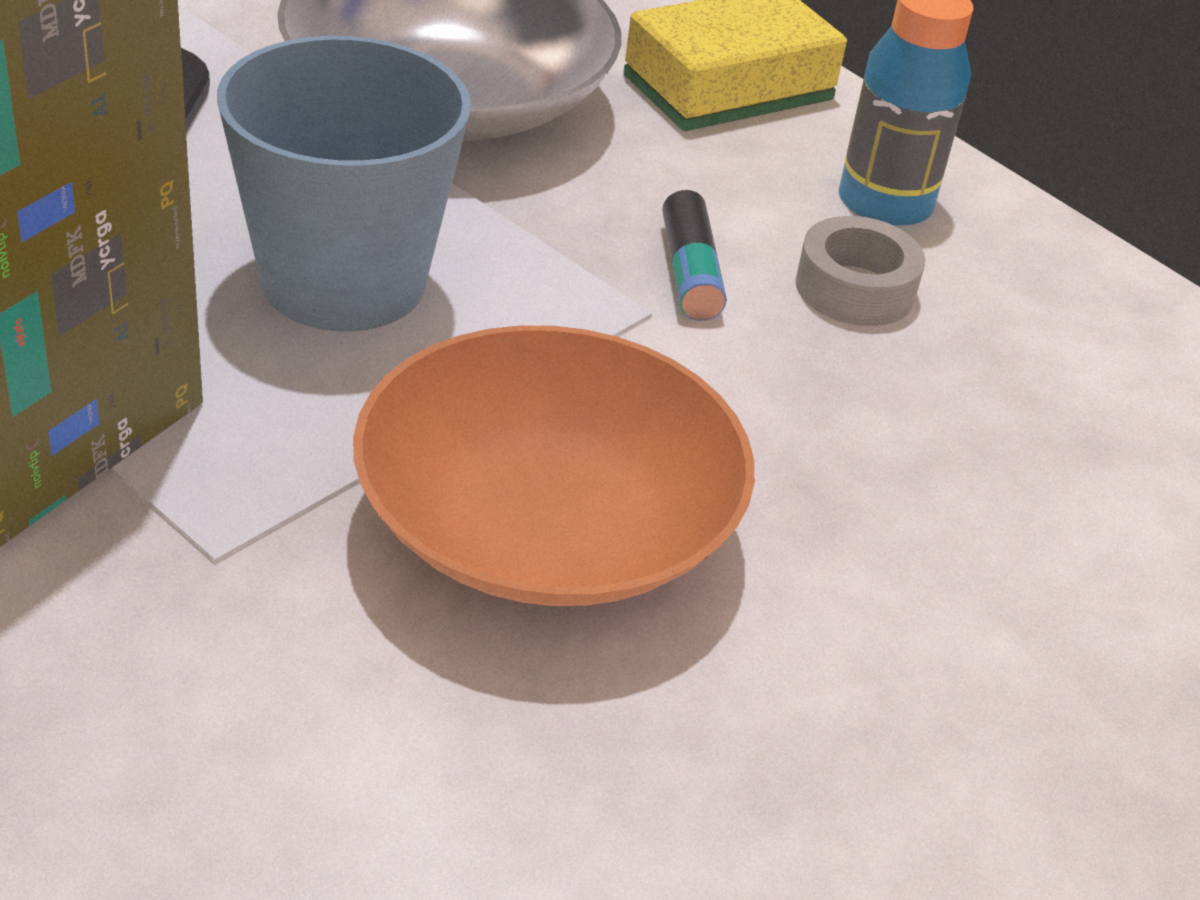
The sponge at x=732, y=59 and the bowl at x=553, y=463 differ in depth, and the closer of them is the bowl.
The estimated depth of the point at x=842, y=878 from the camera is forty-eight centimetres.
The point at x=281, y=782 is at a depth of forty-nine centimetres.
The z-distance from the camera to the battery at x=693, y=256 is sixty-seven centimetres.
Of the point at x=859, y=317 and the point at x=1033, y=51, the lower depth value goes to the point at x=859, y=317.
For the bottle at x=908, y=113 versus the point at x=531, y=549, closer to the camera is the point at x=531, y=549.
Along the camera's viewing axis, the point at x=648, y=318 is sixty-seven centimetres out.
